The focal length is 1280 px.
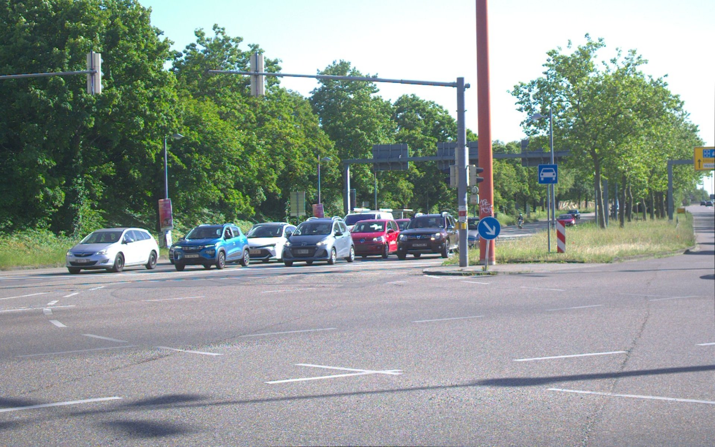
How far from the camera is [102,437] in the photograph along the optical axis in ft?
28.0

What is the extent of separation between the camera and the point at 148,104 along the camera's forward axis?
2346 inches

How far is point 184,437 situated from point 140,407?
1368 mm

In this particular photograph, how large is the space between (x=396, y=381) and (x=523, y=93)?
206 feet

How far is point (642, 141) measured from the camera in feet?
247

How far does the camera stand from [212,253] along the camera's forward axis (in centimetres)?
4099

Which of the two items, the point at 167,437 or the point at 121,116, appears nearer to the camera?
the point at 167,437

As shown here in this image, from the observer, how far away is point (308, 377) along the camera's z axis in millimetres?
11557

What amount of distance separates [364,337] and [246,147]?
54.7 metres

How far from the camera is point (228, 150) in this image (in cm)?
7379

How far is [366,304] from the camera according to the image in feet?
68.6

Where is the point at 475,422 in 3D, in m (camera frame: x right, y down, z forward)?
(0.86, 1.44, 9.07)

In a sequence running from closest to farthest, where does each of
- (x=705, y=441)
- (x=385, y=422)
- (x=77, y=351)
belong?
(x=705, y=441)
(x=385, y=422)
(x=77, y=351)

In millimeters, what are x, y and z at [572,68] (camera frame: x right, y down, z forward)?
(12292, -8428, 71996)

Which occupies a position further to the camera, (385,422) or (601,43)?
(601,43)

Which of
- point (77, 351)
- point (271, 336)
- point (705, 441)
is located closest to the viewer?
point (705, 441)

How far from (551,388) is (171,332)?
22.8 ft

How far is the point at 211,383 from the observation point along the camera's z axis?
11.2 metres

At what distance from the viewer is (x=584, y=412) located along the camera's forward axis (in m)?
9.50

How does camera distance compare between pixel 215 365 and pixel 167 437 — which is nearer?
pixel 167 437

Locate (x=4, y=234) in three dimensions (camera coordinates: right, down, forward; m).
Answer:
(-15.44, 0.70, 56.14)

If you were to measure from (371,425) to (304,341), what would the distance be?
593cm

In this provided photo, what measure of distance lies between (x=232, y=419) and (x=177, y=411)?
0.60 m
